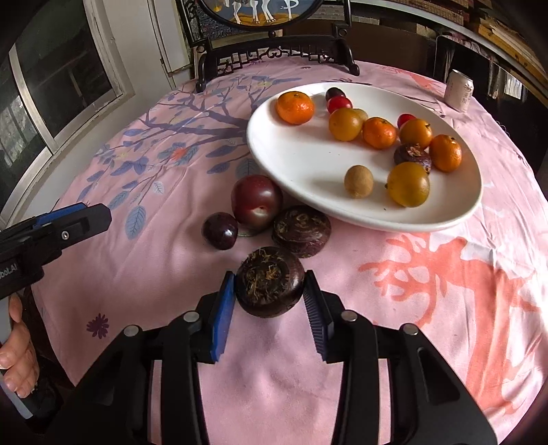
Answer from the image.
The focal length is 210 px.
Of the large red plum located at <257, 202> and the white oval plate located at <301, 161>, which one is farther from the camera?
white oval plate
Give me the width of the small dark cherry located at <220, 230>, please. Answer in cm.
2.7
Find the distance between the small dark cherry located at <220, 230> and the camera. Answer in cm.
14.2
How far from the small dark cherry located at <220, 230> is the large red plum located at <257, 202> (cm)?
3.2
